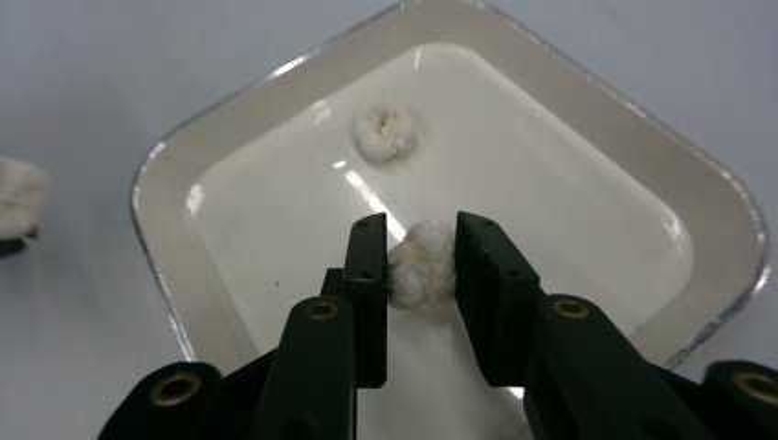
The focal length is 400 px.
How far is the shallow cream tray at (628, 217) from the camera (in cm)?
12.0
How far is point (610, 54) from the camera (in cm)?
15.7
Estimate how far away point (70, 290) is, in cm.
13.7
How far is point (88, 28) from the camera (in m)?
0.208
